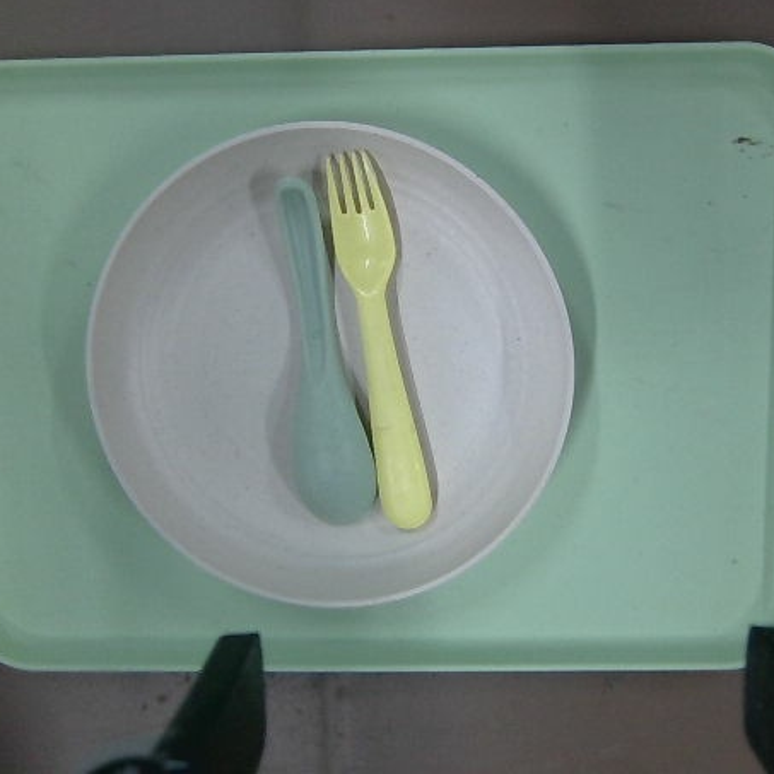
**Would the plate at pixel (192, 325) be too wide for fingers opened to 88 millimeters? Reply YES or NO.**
YES.

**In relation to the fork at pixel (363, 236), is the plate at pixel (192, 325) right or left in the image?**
Left.

